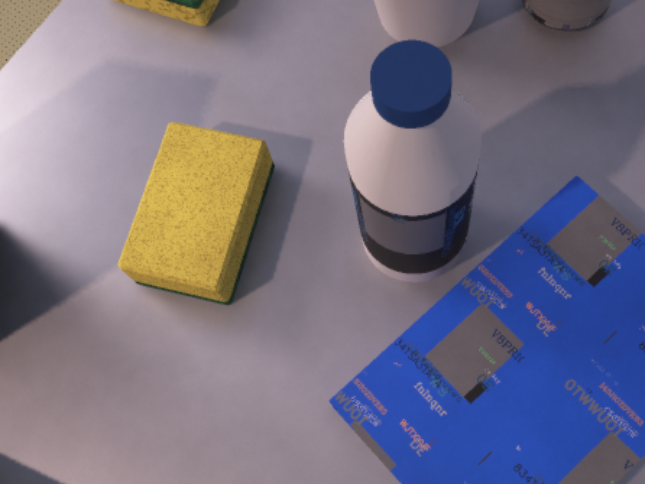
**What is the direct line distance between the book seen at (541, 380) and the bottle seen at (412, 162) (mm)? Number only.**
143

**what depth is the sponge seen at (198, 213) at
Use mm. Number only.**
440

**Looking at this photo, is the spot at pixel (569, 413) farther from the camera than the bottle seen at (412, 162)?**
yep

**Of the two, the book seen at (541, 380) and the spot at pixel (96, 217), which one is farther back?**
spot at pixel (96, 217)

**What is the depth value of the spot at pixel (279, 286) (mm)? Number only.**
455

**What distance is the spot at pixel (143, 231) from the camera at (mm)? Number only.**
440

